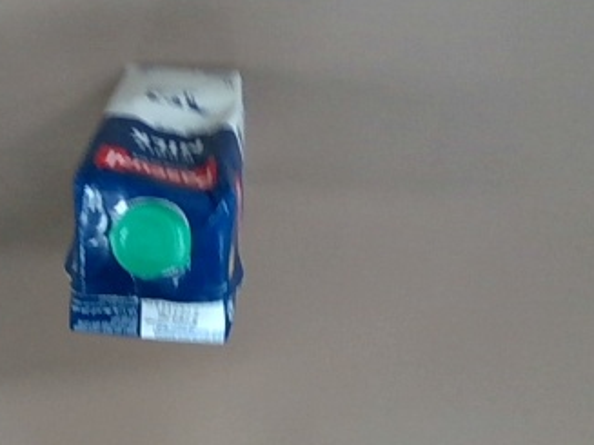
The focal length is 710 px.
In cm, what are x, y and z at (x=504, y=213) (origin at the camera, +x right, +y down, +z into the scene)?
(14.7, -0.6, 52.8)

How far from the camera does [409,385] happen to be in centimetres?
58.2

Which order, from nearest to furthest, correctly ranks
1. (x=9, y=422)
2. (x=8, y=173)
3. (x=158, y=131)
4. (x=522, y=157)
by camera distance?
(x=158, y=131), (x=8, y=173), (x=522, y=157), (x=9, y=422)

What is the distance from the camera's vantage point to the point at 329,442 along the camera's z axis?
1.960 ft

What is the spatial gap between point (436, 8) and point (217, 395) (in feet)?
1.090

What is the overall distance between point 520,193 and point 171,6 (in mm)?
275

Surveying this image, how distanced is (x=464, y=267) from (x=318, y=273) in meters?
0.109

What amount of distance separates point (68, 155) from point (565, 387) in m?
0.436

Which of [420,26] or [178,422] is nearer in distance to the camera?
[420,26]

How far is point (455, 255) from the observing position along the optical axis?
0.538m

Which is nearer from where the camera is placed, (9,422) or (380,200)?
(380,200)

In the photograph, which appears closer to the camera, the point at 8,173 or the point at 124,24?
the point at 124,24

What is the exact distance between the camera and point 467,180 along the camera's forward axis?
515 millimetres

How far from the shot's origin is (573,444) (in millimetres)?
623

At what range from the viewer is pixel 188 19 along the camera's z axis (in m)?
0.450

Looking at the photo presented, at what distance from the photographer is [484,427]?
607mm

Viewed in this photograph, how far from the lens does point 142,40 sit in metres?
0.452

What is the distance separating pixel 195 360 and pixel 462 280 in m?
0.215

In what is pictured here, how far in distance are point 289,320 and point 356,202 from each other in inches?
4.23

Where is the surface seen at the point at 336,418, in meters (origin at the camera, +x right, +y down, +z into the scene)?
(0.033, 0.164, 0.588)

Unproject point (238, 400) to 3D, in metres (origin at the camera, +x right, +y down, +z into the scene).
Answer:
(-0.048, 0.147, 0.571)

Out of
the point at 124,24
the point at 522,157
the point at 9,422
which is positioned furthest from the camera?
the point at 9,422

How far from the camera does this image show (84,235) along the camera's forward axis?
0.293 meters
